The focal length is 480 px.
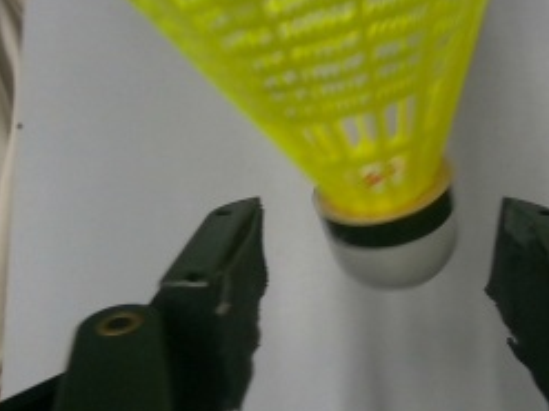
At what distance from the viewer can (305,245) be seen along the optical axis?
19.5cm

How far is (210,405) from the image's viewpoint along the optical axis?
0.076 metres

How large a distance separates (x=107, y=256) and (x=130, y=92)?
0.234 ft

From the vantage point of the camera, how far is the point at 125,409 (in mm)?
55

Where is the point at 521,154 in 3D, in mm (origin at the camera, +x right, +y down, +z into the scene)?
(105, -22, 195)

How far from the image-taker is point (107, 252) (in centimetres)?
20.3

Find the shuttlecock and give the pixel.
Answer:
(347, 67)

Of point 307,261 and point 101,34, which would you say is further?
point 101,34

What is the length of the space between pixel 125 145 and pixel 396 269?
15.3 cm

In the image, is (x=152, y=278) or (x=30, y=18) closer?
(x=152, y=278)

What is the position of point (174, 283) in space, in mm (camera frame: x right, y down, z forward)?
(-14, 11, 72)

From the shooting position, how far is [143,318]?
7.0 cm

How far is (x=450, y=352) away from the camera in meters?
0.181

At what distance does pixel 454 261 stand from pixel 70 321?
15.4 centimetres

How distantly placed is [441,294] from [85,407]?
157mm

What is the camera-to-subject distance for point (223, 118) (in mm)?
210

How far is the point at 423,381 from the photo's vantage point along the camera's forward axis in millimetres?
179
